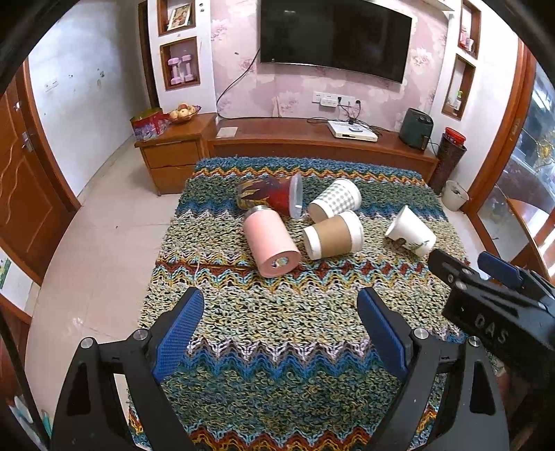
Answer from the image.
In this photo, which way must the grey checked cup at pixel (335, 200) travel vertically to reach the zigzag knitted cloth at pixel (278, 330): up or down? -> down
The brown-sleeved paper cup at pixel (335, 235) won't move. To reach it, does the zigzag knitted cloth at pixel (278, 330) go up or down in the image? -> up
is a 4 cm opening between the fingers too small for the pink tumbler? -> yes
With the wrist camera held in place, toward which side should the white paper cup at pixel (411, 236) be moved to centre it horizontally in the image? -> left
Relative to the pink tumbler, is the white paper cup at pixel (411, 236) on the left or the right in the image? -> right
